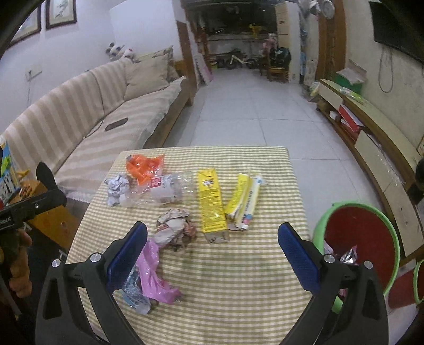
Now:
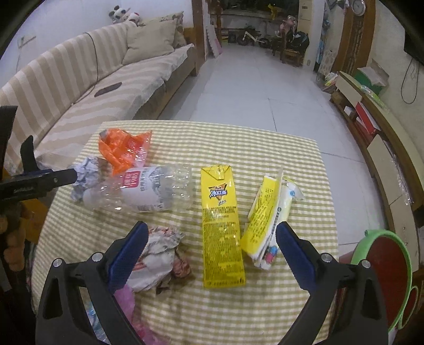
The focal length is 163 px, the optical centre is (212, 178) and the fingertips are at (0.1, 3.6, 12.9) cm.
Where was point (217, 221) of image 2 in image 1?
[208, 196]
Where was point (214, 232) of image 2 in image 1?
[206, 201]
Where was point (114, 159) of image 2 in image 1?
[139, 174]
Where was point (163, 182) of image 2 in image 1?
[176, 181]
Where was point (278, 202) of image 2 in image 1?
[249, 188]
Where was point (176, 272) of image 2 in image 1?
[186, 231]
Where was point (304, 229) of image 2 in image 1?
[274, 206]
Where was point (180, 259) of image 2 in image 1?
[188, 224]
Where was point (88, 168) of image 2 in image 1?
[121, 181]
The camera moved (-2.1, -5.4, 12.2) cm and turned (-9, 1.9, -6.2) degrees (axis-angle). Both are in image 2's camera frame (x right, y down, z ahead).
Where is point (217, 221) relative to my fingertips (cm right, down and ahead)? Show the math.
In image 1: (208, 196)
Lens distortion: small
With the camera's turn undone = (208, 196) rotated by (9, -1.9, 6.2) degrees = (202, 170)
Shift in y = 170 - 221 = -51 px
Pixels from centre = 170 - 178 = -8 px
Depth = (focal length * move down - pixels from centre * move ahead) / shift = (163 * (-5.4) - (-8) * 12.2) / (-51) = (-880.2 - (-97.6)) / (-51) = -782.6 / (-51) = 15.3 cm
Right of the camera = (x - centre x) * depth / focal length = (217 - 212) * 15.3 / 163 = 0.5 cm
Down from the camera = (y - centre y) * depth / focal length = (221 - 178) * 15.3 / 163 = 4.0 cm
Offset = (right, down, depth) - fingertips = (0.5, 4.0, 15.3) - (0.1, 3.6, 12.9) = (0.4, 0.4, 2.4) cm
Would closing now pinch that exact spot? no
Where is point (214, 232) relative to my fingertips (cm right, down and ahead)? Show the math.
In image 1: (206, 201)
Lens distortion: small
With the camera's turn undone = (206, 201) rotated by (9, -1.9, 6.2) degrees = (200, 174)
Shift in y = 174 - 232 = -58 px
Pixels from centre = 174 - 178 = -4 px
Depth = (focal length * move down - pixels from centre * move ahead) / shift = (163 * (-5.4) - (-4) * 12.2) / (-58) = (-880.2 - (-48.8)) / (-58) = -831.4 / (-58) = 14.3 cm
Right of the camera ~ 0.2 cm
Down from the camera ~ 4.9 cm
Offset = (right, down, depth) - fingertips = (0.2, 4.9, 14.3) - (0.1, 3.6, 12.9) = (0.1, 1.3, 1.4) cm
Would closing now pinch that exact spot? maybe
